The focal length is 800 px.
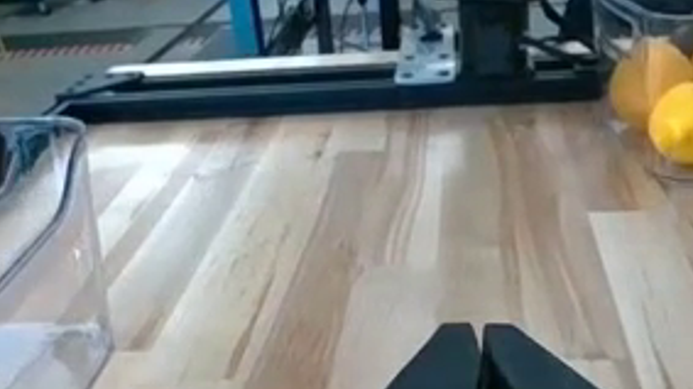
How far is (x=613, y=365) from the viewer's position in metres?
0.328

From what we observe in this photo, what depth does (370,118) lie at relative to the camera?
25.24 inches

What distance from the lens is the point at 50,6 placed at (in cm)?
500.4

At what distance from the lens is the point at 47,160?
1.186ft

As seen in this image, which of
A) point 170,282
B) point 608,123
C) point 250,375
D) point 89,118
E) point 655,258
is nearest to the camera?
point 250,375

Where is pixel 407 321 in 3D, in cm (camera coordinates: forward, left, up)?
(37.5, -3.0, -6.1)

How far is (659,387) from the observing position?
311 millimetres

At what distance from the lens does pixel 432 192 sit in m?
0.507

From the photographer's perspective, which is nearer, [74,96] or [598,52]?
[598,52]

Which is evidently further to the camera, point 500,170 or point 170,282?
point 500,170

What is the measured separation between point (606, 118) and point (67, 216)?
1.346ft

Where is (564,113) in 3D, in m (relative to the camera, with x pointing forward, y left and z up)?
(0.609, -0.171, 0.063)

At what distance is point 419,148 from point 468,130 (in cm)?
4.7

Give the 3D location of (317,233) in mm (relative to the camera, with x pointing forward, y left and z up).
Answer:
(469, 16, -23)

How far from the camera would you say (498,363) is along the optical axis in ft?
0.292

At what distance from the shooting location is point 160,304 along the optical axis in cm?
41.5

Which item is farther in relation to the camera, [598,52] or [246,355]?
[598,52]

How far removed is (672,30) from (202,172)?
0.336 metres

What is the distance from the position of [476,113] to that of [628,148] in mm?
134

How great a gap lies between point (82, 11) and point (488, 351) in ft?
17.252

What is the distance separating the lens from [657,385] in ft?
1.026

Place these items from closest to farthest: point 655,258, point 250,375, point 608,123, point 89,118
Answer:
point 250,375 < point 655,258 < point 608,123 < point 89,118

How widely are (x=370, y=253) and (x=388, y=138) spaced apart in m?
0.179
